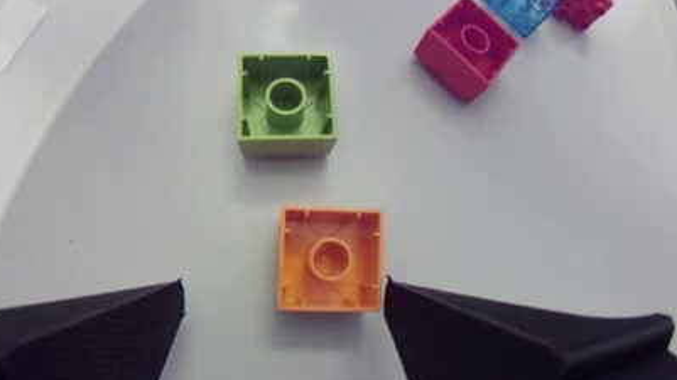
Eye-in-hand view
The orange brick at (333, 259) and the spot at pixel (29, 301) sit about 12 cm from each other.
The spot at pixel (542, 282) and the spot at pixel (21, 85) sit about 25 cm from each other.
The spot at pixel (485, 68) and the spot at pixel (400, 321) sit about 10 cm from each other.
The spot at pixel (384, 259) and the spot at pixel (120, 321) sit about 10 cm from each other.
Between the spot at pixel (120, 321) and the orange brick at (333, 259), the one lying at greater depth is the orange brick at (333, 259).
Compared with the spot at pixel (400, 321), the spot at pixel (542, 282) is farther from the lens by 5 cm.
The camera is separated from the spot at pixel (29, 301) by 11 cm.
